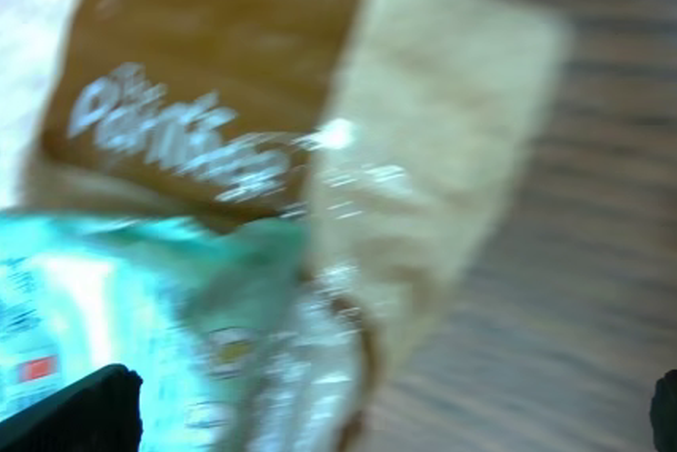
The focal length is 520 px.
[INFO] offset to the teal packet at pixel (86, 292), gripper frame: Left 7cm / up 1cm / forward 2cm
